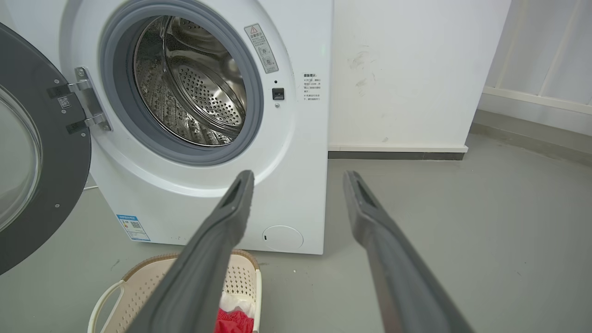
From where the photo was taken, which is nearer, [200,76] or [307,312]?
[307,312]

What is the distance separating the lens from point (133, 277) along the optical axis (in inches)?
19.40

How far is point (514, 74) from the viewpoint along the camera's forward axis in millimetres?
1221

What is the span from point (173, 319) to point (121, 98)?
583 mm

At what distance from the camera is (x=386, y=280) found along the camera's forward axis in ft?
0.215

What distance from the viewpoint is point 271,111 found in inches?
17.98

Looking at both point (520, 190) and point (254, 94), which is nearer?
point (254, 94)

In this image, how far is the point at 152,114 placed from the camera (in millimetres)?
567

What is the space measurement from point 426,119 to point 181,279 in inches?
45.16

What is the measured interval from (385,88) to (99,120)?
962 millimetres

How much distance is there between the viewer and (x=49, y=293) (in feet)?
1.991

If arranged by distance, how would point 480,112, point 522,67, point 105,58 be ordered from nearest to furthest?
point 105,58, point 522,67, point 480,112

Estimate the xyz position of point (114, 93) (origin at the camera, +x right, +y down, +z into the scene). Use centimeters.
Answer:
(-38.1, -15.2, 47.8)

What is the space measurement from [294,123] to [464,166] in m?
0.994

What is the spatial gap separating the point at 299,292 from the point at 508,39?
1.610 meters

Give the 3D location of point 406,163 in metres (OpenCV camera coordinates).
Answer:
(0.541, -0.007, 1.091)

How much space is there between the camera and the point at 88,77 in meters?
0.461

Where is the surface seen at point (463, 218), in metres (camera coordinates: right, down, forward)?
(0.588, 0.185, 0.776)

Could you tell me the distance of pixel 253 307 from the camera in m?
0.532

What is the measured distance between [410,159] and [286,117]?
2.874 ft

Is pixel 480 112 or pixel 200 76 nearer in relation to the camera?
pixel 200 76

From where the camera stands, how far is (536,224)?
72.8 cm

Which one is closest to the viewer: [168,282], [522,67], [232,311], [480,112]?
[168,282]
